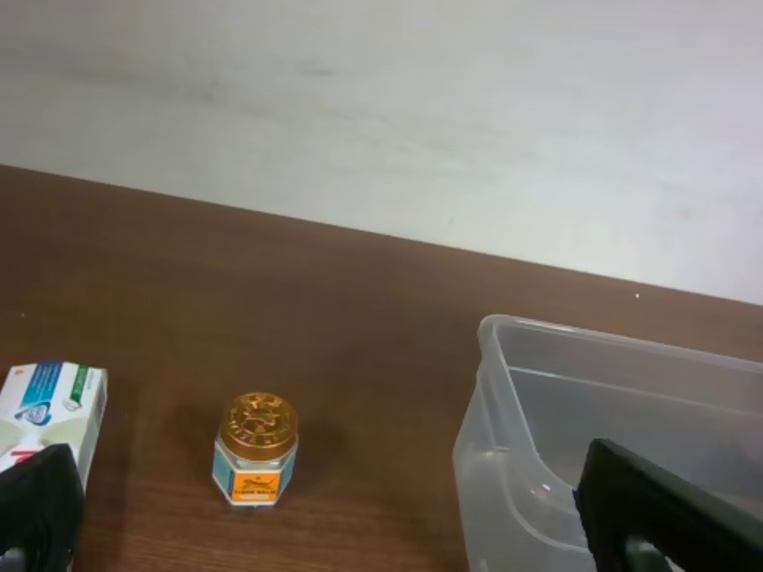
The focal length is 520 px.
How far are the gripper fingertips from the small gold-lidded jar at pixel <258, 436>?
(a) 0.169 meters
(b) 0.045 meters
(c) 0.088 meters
a
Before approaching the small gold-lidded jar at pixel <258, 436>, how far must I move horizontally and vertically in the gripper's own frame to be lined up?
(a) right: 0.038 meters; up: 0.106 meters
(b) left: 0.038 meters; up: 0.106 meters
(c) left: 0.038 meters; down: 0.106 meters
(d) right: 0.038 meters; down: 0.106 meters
c
